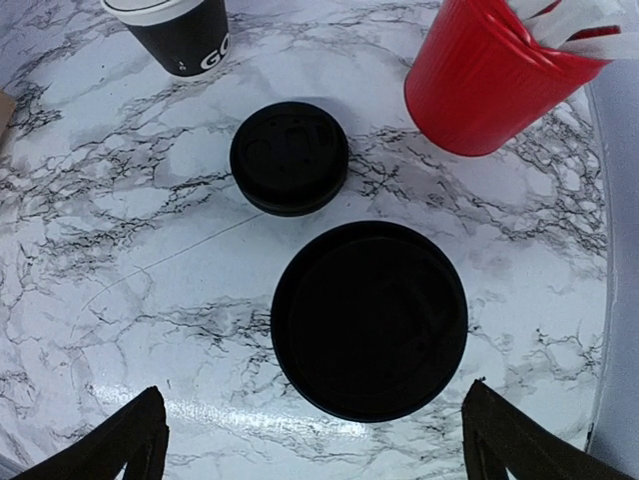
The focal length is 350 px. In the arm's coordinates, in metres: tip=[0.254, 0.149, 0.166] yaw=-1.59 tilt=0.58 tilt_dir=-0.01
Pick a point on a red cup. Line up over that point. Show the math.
Red cup: pixel (482, 80)
Spot straight below the gripper: (314, 378)
Gap right in the image ~ 0.098 m
Gap up in the image ~ 0.148 m
Image right, in the arm's axes = (cos(yaw), sin(yaw)) = (cos(-1.59), sin(-1.59)) = (-0.019, -1.000)
Image up, in the arm's axes = (-sin(yaw), cos(yaw)) = (1.000, -0.019)
Move = gap right * image right + gap up * image up = 0.098 * (-0.019, -1.000) + 0.148 * (1.000, -0.019) = (0.146, -0.101) m
Target = tip + move = (0.254, 0.149) + (0.146, -0.101) = (0.400, 0.048) m
Distance to move = sqrt(0.146**2 + (-0.101)**2) = 0.178 m
Lined up before the move (within 0.02 m)? 0.178 >= 0.02, so no
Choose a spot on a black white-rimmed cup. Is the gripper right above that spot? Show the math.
Black white-rimmed cup: pixel (183, 32)
Spot straight below the gripper: (314, 378)
Gap right in the image ~ -0.088 m
Gap up in the image ~ 0.206 m
Image right, in the arm's axes = (cos(yaw), sin(yaw)) = (cos(-1.59), sin(-1.59)) = (-0.019, -1.000)
Image up, in the arm's axes = (-sin(yaw), cos(yaw)) = (1.000, -0.019)
Move = gap right * image right + gap up * image up = -0.088 * (-0.019, -1.000) + 0.206 * (1.000, -0.019) = (0.208, 0.084) m
Target = tip + move = (0.254, 0.149) + (0.208, 0.084) = (0.462, 0.233) m
Distance to move = sqrt(0.208**2 + 0.084**2) = 0.224 m
Lined up (within 0.02 m)? 0.224 >= 0.02, so no
